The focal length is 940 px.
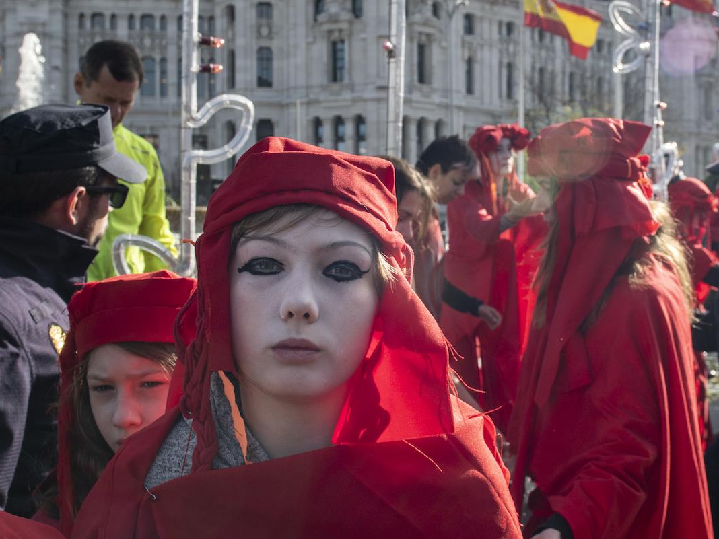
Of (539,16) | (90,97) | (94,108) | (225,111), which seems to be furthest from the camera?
(225,111)

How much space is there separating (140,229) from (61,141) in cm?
200

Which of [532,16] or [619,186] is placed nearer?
[619,186]

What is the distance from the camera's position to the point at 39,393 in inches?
102

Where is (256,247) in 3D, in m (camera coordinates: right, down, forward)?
(-0.19, -0.04, 1.72)

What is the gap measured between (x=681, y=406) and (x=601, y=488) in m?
0.43

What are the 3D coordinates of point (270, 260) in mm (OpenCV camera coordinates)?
(-162, -17, 1721)

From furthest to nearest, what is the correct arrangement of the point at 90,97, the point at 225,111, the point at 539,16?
the point at 225,111
the point at 539,16
the point at 90,97

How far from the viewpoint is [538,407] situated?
313 cm

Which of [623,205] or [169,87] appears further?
[169,87]

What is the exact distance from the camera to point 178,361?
1.96 meters

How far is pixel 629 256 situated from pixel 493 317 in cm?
251

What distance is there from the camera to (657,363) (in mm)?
2914

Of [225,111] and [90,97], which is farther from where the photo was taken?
[225,111]

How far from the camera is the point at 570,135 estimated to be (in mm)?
3245

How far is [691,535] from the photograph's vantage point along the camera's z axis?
9.46ft

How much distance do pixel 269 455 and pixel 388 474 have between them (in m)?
0.25

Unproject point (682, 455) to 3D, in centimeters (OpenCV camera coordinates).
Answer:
(102, 59, 291)

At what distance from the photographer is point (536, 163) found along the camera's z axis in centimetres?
344

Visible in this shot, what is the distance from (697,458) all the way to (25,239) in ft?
7.05

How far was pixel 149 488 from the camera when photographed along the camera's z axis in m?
1.66

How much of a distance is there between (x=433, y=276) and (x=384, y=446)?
4.46 meters

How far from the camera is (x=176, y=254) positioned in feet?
15.4
